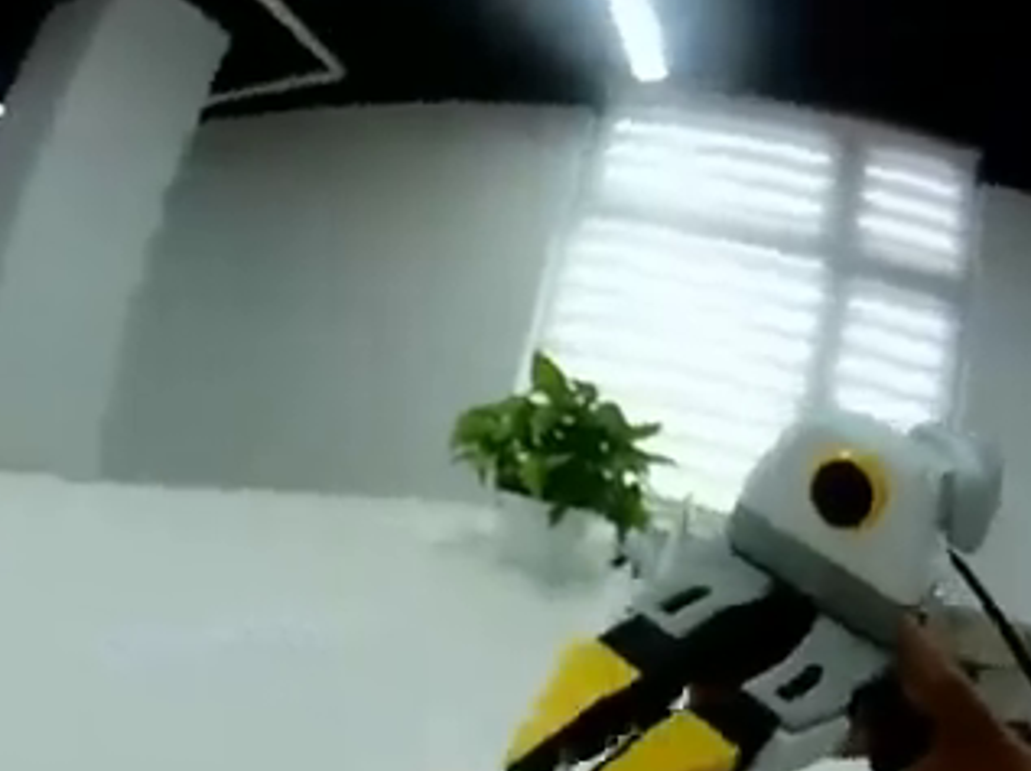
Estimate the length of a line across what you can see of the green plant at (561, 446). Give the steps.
True size: about 32.1 cm
Edge pixels: (490, 404), (646, 498)
Size in the image = sqrt((646 - 490)^2 + (498 - 404)^2) = 182 px
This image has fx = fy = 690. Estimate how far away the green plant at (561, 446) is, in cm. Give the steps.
Depth = focal length * true size / size in the image = 690 * 32.1 / 182 = 121.7 cm
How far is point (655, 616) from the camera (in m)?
0.210
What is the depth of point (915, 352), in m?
2.357
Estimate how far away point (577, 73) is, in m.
2.686
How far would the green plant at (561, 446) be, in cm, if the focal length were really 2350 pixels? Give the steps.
Depth = focal length * true size / size in the image = 2350 * 32.1 / 182 = 414.5 cm
